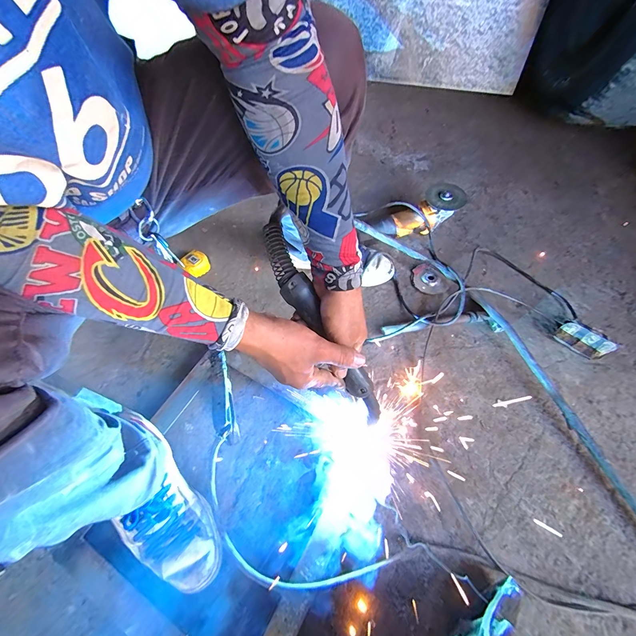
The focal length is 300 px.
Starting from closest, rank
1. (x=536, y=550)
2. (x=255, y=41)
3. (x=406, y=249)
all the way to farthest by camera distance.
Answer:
(x=255, y=41) → (x=536, y=550) → (x=406, y=249)

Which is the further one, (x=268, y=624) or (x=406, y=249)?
(x=406, y=249)

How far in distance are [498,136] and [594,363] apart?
0.974 m

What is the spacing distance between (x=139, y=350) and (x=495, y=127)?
4.847ft

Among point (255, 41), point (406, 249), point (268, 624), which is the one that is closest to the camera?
point (255, 41)

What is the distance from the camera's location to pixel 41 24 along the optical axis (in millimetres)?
138

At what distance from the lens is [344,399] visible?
0.528 metres

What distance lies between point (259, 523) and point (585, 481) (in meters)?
0.547

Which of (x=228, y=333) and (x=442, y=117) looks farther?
(x=442, y=117)

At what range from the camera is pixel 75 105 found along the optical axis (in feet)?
0.552

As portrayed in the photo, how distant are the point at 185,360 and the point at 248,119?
499 millimetres

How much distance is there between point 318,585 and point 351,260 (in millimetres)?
439

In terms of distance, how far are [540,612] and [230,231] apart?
0.947 meters

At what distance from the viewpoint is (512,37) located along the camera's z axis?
121.7cm

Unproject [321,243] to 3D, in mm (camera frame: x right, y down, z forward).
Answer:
(4, -78, 321)

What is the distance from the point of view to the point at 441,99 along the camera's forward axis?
4.391 feet

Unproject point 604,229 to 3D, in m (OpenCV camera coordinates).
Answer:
(0.775, -0.240, 0.824)

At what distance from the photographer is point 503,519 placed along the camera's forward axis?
1.598 feet

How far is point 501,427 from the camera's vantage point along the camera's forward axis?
22.21 inches

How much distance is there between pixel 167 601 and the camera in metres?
0.418

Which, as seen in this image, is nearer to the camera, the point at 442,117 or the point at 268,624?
the point at 268,624

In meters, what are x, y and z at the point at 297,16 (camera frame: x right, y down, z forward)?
(-0.015, -0.217, 0.220)

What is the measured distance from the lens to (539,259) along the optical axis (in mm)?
772
